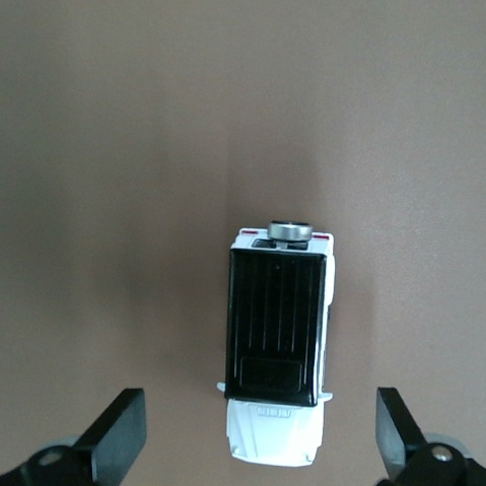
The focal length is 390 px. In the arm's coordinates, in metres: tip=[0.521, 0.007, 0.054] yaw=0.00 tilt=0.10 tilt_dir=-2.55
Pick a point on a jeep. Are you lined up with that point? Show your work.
Jeep: pixel (278, 349)
Spot straight below the gripper: (265, 381)
Gap right in the picture ≈ 0.006 m
Gap up in the picture ≈ 0.015 m
Picture right, in the arm's axes = (cos(yaw), sin(yaw)) = (cos(0.00), sin(0.00)) = (1.000, 0.000)
Picture up, in the arm's axes = (-sin(yaw), cos(yaw)) = (0.000, 1.000)
Move = gap right × picture right + gap up × picture up = 0.006 × (1.000, 0.000) + 0.015 × (0.000, 1.000) = (0.006, 0.015) m
New position = tip + move = (0.521, 0.007) + (0.006, 0.015) = (0.527, 0.022) m
Length of the move = √(0.006² + 0.015²) = 0.016 m
Lined up (within 0.02 m)? 0.016 < 0.02, so yes
